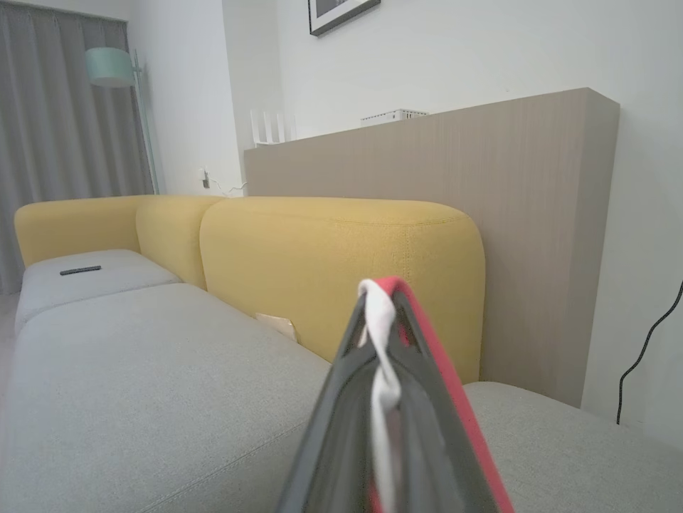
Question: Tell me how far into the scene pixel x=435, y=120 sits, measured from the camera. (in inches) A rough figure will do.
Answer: I'd estimate 34 in.

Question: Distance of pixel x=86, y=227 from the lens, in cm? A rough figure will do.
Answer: 235 cm.

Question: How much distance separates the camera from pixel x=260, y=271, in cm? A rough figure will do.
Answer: I'd say 107 cm.

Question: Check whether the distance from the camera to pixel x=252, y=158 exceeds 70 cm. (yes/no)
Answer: yes

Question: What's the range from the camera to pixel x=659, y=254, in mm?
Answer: Maybe 743 mm.

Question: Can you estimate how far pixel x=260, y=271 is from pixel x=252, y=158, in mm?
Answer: Roughly 823 mm in a straight line.

